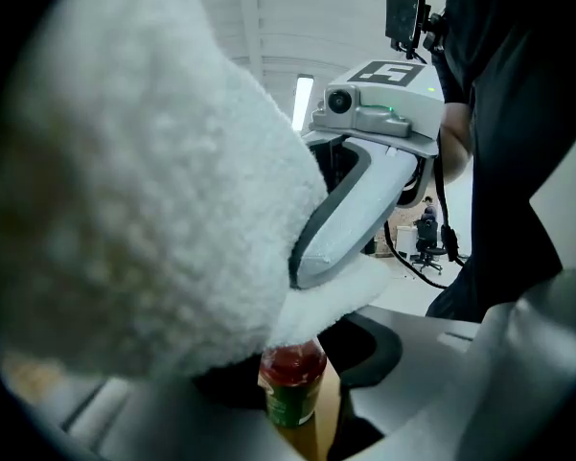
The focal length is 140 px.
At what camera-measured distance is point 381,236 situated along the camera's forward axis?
3.28 meters

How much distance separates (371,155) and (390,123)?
0.147 ft

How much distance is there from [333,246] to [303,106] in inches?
91.96

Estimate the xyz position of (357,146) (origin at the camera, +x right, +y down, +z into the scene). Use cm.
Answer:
(5.8, -7.0, 10.2)

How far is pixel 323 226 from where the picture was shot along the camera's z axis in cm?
7.4

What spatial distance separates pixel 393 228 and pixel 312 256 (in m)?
4.17

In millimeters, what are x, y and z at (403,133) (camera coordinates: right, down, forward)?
(100, -85, 90)

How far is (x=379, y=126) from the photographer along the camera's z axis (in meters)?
0.10

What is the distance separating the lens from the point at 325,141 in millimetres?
113

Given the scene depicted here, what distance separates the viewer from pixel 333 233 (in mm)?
72

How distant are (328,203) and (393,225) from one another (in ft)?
13.62

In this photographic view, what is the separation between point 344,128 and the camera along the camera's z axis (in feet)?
0.38

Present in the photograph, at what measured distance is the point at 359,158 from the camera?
0.311 ft

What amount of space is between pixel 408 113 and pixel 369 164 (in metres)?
0.08

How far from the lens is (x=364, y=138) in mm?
105

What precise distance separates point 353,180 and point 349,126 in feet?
0.24

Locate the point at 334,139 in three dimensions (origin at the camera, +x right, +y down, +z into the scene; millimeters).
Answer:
(42, -82, 113)

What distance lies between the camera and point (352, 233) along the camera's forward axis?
0.233ft
